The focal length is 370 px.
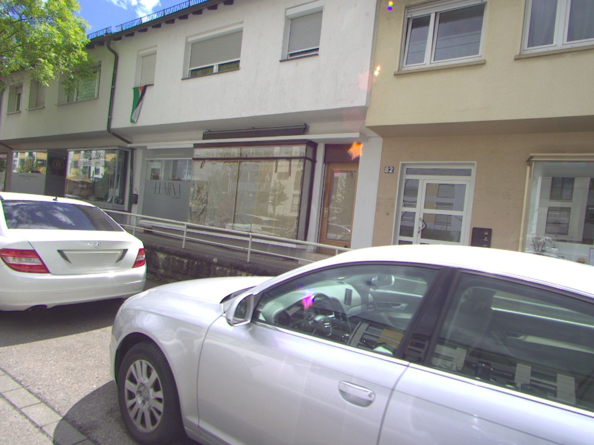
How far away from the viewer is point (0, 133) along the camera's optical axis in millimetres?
19003

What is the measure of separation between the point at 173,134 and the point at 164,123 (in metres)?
1.18

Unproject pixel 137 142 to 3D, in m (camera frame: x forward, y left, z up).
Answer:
(13.98, 5.86, 2.84)

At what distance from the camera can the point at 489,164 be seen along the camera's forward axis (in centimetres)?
716

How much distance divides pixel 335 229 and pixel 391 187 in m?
1.85

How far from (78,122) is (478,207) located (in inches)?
572

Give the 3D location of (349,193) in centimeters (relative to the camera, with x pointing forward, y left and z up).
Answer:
(925, -133, 70)

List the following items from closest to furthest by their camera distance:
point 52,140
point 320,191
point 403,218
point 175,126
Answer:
1. point 403,218
2. point 320,191
3. point 175,126
4. point 52,140

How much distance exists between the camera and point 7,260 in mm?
3983

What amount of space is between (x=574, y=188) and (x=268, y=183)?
840 cm

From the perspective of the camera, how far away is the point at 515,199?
22.5 feet

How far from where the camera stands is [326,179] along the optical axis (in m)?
9.58

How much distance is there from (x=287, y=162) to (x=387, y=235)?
3192 millimetres

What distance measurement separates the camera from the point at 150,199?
12781mm

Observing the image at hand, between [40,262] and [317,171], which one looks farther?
[317,171]

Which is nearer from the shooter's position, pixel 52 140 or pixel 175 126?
pixel 175 126

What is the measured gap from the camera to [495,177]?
278 inches

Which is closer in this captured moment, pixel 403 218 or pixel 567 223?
pixel 403 218

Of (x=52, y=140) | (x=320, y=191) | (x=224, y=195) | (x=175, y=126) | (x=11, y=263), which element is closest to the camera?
(x=11, y=263)

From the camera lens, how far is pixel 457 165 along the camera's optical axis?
302 inches

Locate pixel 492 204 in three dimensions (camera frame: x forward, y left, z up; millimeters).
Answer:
(7103, -3896, 340)

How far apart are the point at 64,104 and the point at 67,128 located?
4.82 feet

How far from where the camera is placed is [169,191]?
40.0 ft
